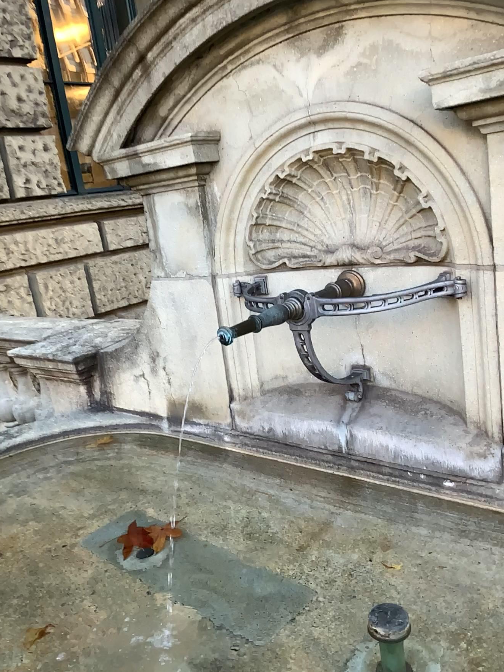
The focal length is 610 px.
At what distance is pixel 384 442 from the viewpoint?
5.69 feet

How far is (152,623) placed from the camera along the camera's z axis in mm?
1315

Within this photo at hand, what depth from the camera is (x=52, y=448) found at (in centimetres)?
246

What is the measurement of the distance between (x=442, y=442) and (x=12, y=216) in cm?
389

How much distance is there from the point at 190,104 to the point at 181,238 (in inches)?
17.1

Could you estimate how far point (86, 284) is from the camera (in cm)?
491

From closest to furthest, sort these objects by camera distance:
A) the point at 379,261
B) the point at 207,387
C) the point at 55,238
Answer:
the point at 379,261
the point at 207,387
the point at 55,238

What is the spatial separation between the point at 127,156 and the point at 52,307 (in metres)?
3.02

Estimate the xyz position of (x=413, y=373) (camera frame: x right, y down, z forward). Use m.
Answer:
(0.47, 0.11, 1.77)

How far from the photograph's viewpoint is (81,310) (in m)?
4.88

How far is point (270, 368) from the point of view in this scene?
203 cm

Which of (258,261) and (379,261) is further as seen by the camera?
(258,261)

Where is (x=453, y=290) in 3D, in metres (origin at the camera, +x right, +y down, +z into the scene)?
(0.50, -0.11, 1.51)

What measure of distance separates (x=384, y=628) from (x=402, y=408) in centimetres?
68

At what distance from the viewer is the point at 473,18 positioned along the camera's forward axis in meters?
1.31

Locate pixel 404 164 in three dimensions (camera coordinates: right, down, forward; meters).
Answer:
(0.38, -0.43, 1.53)

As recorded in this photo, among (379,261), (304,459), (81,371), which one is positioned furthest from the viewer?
(81,371)

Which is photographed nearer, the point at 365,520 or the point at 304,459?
the point at 365,520

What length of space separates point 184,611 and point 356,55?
1375 millimetres

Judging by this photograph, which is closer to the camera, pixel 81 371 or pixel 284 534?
pixel 284 534

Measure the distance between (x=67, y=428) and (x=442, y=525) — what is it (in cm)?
154

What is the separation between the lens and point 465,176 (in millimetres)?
1403

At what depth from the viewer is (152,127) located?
6.55ft
